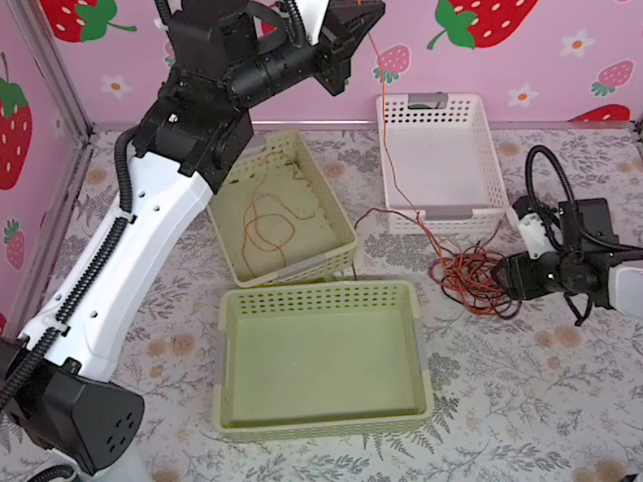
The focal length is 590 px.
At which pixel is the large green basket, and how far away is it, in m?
(296, 359), 0.917 m
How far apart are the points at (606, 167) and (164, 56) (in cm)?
89.0
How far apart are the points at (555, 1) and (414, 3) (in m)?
0.254
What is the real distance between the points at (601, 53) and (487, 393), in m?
0.684
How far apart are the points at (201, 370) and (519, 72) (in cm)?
80.3
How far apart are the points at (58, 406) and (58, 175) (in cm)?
88.2
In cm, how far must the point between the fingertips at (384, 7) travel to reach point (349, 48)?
9.6
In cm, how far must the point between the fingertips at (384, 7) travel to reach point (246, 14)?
18.4
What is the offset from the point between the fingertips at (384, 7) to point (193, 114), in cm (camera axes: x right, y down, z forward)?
-17.5, 12.4, -10.6
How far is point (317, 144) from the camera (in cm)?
120.9
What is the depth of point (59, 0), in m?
1.044
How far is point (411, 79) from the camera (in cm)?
118.5
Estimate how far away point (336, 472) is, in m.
0.820
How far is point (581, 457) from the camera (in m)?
0.831
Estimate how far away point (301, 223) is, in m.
1.084
